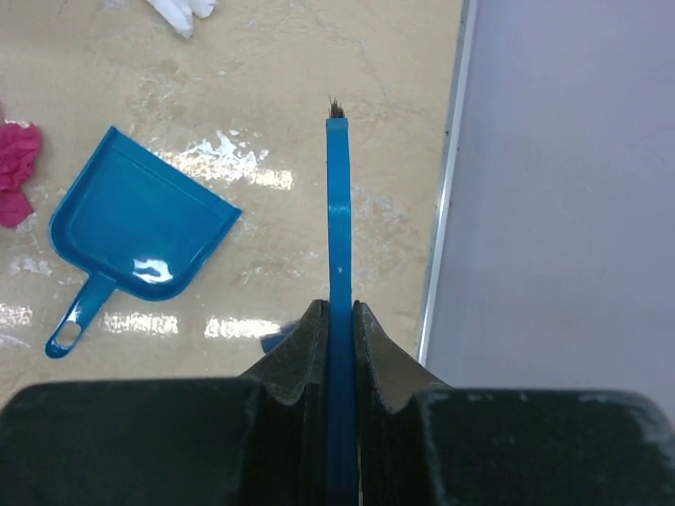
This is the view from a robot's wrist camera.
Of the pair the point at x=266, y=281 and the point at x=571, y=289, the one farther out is the point at x=266, y=281.
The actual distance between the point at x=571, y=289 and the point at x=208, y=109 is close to 35.0 cm.
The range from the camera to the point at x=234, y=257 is 39.6 cm.
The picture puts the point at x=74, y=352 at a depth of 36.0 cm.
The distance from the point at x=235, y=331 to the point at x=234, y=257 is 7.3 cm.
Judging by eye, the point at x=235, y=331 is 40.5 cm from the camera.
